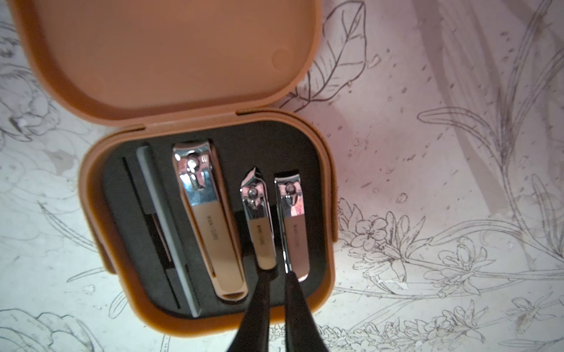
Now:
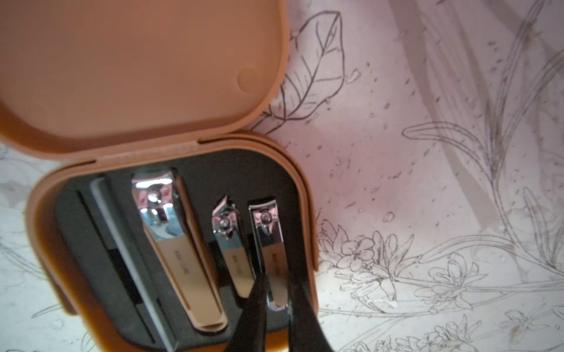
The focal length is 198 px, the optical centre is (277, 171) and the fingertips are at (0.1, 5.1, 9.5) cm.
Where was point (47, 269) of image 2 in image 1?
[93, 229]
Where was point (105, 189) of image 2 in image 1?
[148, 157]
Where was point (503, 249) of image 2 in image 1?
[512, 235]
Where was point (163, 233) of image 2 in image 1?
[198, 198]
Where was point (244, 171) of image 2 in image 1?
[274, 144]
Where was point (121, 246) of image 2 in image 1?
[159, 210]
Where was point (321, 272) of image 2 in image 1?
[336, 250]
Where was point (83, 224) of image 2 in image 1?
[125, 190]
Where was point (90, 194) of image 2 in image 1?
[136, 159]
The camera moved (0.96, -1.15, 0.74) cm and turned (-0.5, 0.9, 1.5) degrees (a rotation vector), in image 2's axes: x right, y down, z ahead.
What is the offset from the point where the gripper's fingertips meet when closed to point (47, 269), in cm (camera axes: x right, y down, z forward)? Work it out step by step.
Same point in image 1: (93, 229)
Lens distortion: small
Without the rotation = (93, 229) rotated by (0.5, -0.9, -1.5) degrees = (89, 233)
Shift in x = 89 − 47 = 42 px
Pixels from centre = 89 − 277 = -188 px
Depth = (focal length × move right − pixels from centre × move ahead) / shift = (198 × 0.96 − (-188) × 0.74) / 42 = (190.08 − (-139.12)) / 42 = 329.2 / 42 = 7.8 cm
Right of the camera ≈ -9.1 cm
Down from the camera ≈ 3.6 cm
Offset = (right, down, depth) − fingertips = (-9.1, 3.6, 7.8) − (0.1, 5.1, 9.5) = (-9.2, -1.5, -1.7) cm
Is that point where the fingertips would close? no
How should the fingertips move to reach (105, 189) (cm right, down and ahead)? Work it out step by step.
Same point in image 1: (148, 157)
Lens distortion: small
Without the rotation = (148, 157) rotated by (0.5, -0.9, -1.5) degrees = (143, 159)
Shift in x = 143 − 105 = 38 px
Pixels from centre = 143 − 277 = -134 px
Depth = (focal length × move right − pixels from centre × move ahead) / shift = (198 × 0.96 − (-134) × 0.74) / 38 = (190.08 − (-99.16)) / 38 = 289.24 / 38 = 7.6 cm
Right of the camera = (x − centre x) × depth / focal length = (105 − 277) × 7.6 / 198 = -6.6 cm
Down from the camera = (y − centre y) × depth / focal length = (189 − 171) × 7.6 / 198 = 0.7 cm
Offset = (right, down, depth) − fingertips = (-6.6, 0.7, 7.6) − (0.1, 5.1, 9.5) = (-6.7, -4.4, -1.9) cm
Is that point where the fingertips would close? no
